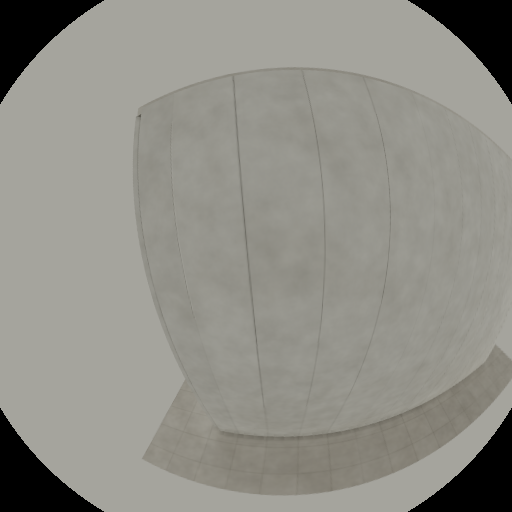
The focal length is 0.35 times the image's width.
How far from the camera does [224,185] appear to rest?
639 millimetres

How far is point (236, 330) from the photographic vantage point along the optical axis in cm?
79.7

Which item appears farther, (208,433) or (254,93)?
(208,433)

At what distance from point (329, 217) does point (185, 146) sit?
650 mm

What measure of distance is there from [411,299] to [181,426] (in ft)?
7.813

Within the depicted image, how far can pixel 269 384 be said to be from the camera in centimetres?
88.3

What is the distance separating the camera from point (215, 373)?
91.2 cm

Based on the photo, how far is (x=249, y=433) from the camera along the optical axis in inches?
45.75

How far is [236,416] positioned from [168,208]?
159.3cm

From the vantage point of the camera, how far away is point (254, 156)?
23.53 inches

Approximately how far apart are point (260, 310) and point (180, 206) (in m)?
0.558

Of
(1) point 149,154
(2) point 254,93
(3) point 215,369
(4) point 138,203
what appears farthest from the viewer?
(3) point 215,369

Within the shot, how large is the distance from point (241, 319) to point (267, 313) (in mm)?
124

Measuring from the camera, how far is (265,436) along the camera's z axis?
115.0 cm

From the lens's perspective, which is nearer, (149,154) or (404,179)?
(404,179)

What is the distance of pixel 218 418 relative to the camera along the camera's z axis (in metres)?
1.116

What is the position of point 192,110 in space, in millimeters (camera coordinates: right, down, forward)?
(-276, -633, 565)

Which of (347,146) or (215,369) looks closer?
(347,146)

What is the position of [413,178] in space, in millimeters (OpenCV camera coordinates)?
(688, -338, 515)

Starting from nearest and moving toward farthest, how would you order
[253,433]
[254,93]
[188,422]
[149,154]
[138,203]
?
1. [254,93]
2. [149,154]
3. [138,203]
4. [253,433]
5. [188,422]

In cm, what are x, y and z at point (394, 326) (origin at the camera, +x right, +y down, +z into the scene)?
(72.8, 37.1, 69.4)

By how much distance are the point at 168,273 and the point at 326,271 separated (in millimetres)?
696

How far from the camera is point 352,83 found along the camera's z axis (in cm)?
44.0
